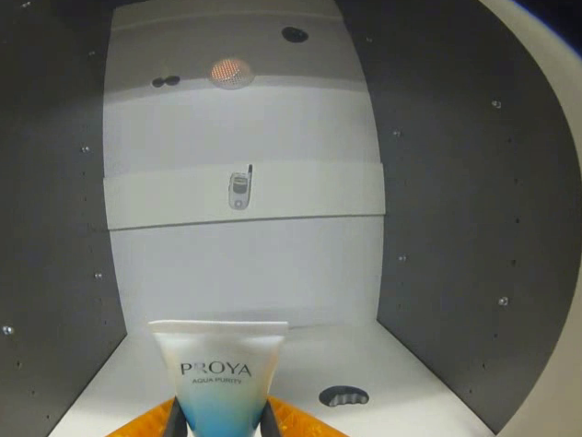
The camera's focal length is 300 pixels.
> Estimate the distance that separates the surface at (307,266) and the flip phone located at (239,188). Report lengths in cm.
13.4 centimetres.
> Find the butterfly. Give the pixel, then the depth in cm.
Not found.
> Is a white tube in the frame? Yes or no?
Yes.
